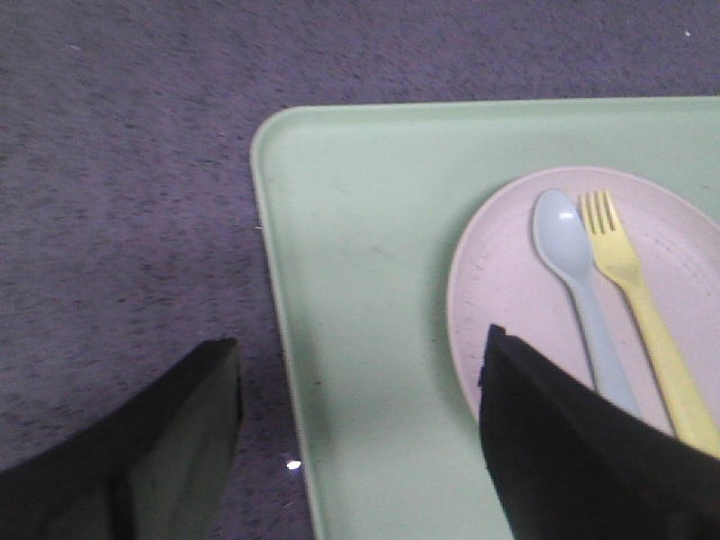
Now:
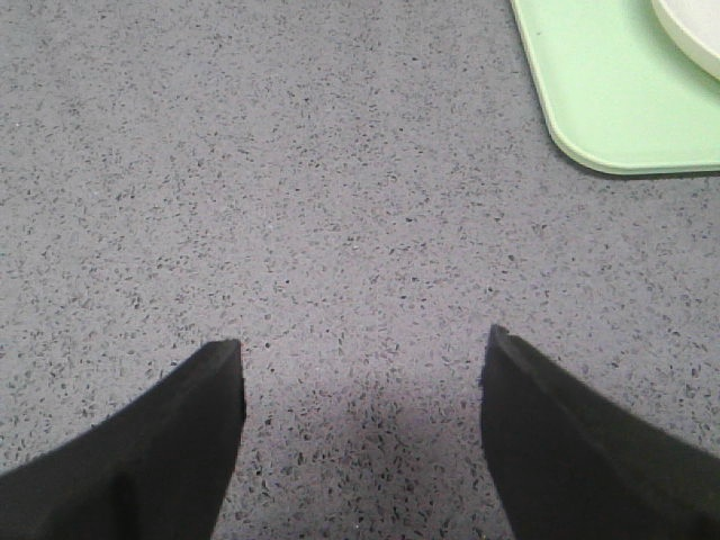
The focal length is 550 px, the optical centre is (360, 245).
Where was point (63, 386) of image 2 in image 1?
out of view
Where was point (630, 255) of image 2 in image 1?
out of view
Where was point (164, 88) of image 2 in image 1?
out of view
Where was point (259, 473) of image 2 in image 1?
out of view
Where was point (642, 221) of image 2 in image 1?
out of view
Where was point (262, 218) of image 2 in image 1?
out of view
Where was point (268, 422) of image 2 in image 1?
out of view
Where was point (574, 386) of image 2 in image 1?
on the gripper
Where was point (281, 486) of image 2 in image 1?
out of view
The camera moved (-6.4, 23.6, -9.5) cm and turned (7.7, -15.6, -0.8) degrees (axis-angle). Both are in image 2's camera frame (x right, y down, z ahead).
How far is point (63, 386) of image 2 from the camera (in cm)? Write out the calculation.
In image 1: out of view, so can't triangulate
Depth by eye ≈ 23.5 cm
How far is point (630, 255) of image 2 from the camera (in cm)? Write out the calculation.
In image 1: out of view, so can't triangulate
Depth by eye ≈ 26.7 cm
